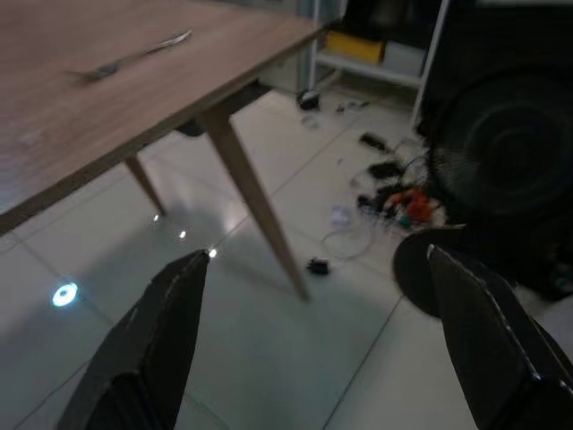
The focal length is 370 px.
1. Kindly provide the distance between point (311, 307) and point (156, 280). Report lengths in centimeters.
90.6 centimetres
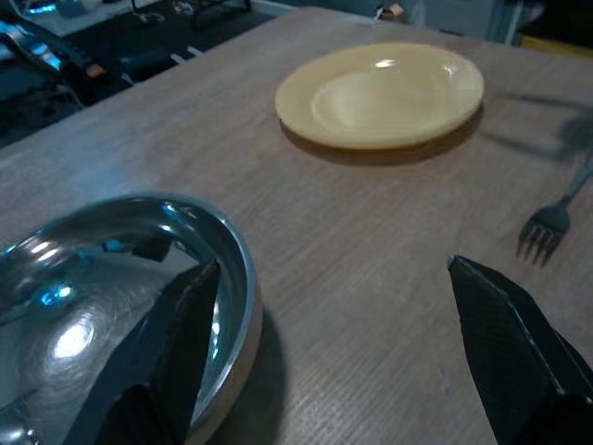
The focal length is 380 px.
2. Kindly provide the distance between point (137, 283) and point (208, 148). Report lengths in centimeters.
20.2 centimetres
